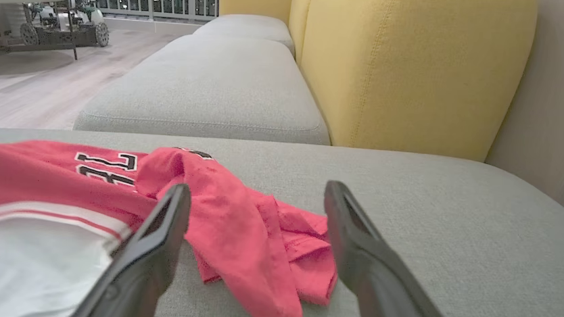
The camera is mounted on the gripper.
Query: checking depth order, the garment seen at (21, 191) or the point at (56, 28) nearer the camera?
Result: The garment seen at (21, 191) is nearer.
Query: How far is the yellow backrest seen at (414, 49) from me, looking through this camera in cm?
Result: Its depth is about 59.2 centimetres.
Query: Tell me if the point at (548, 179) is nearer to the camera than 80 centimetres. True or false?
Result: True.
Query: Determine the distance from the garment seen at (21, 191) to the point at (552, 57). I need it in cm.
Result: It's about 75.2 centimetres.
